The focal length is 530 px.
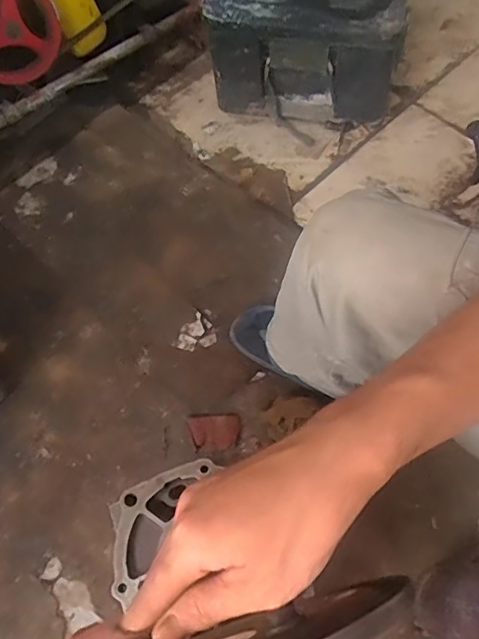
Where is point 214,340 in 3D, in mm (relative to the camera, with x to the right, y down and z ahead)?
(-42, 35, 898)

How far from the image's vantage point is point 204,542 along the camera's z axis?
0.25 metres

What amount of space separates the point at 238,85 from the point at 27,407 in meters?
0.72

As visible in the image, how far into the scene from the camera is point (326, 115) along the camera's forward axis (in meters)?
1.07

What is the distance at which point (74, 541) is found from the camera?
78.4 centimetres

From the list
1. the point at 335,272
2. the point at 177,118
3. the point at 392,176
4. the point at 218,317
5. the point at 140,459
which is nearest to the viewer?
the point at 335,272

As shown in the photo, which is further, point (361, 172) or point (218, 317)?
point (361, 172)

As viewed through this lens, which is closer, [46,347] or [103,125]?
[46,347]

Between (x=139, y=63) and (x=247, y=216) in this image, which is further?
(x=139, y=63)

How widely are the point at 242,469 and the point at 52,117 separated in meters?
1.06

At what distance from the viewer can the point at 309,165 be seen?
1055 millimetres

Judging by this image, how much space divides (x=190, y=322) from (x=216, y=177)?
0.32 meters

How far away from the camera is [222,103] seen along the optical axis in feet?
3.65

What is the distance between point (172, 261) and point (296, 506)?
76.3 centimetres

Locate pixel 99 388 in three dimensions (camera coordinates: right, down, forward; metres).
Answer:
(-0.228, 0.112, 0.881)

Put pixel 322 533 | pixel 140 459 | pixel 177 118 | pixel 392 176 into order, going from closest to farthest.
pixel 322 533, pixel 140 459, pixel 392 176, pixel 177 118

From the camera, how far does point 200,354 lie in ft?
2.94

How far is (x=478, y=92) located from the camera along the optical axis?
1.11 metres

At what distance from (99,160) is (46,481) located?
615 mm

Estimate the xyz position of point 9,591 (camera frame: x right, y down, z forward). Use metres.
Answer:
(-0.319, 0.379, 0.767)

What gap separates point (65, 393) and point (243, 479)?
2.254 feet

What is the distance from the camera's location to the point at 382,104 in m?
1.07

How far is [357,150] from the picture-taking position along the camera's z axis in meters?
1.04
